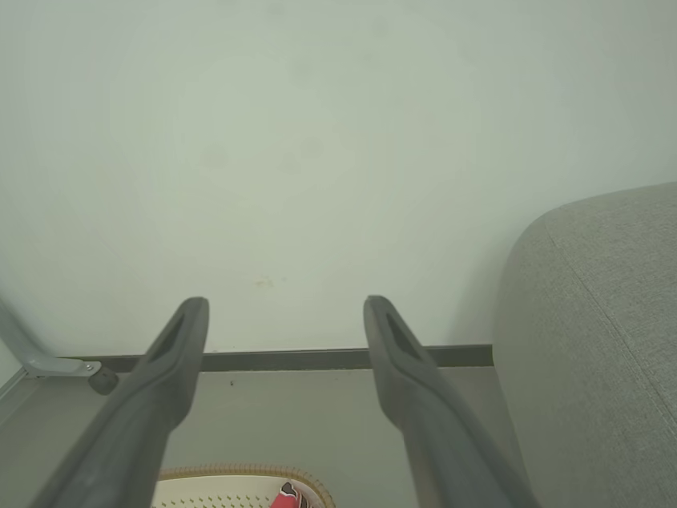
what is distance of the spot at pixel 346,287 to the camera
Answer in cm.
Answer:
64.4
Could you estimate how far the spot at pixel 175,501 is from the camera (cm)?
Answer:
43.8
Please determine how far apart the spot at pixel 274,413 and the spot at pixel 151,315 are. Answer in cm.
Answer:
31.5
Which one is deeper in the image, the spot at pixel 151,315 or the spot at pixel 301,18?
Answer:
spot at pixel 151,315
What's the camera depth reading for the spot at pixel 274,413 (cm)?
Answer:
65.7
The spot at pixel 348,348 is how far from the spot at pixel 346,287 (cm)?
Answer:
13.3
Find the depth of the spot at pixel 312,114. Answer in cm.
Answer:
52.5
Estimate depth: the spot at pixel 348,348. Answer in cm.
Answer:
70.6
